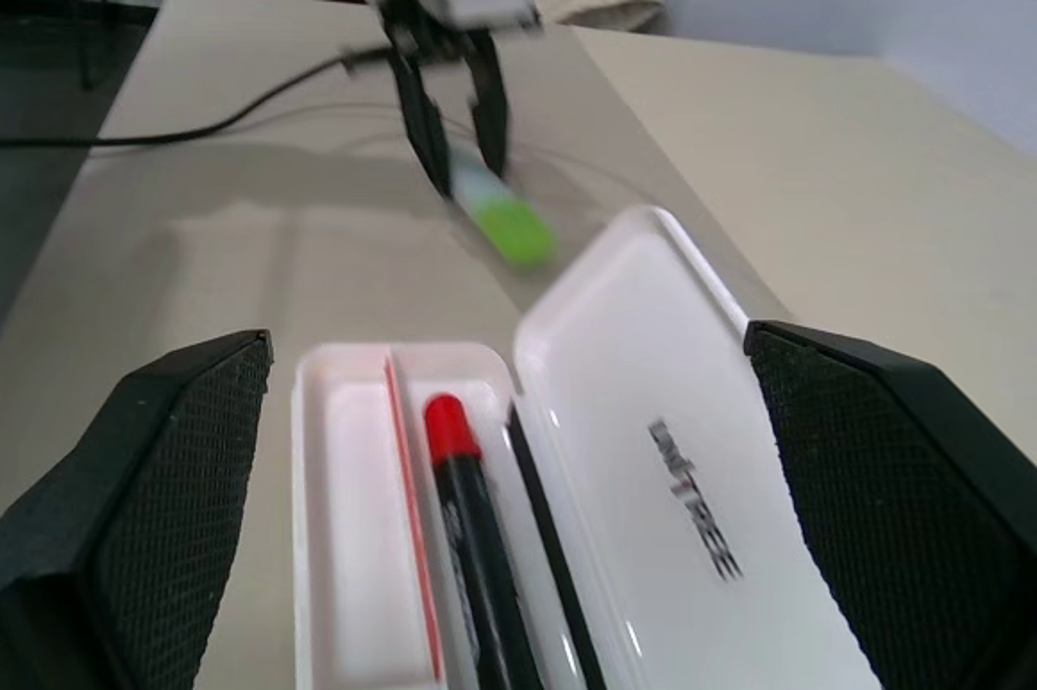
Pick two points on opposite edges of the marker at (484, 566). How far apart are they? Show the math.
Actual size ≈ 1.8 cm
Opposite edges: (457, 574), (509, 560)
Size in pixels = √((509 - 457)² + (574 - 560)²) = 54 px
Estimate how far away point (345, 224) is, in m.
0.390
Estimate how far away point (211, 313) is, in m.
0.321
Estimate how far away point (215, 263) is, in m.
0.348
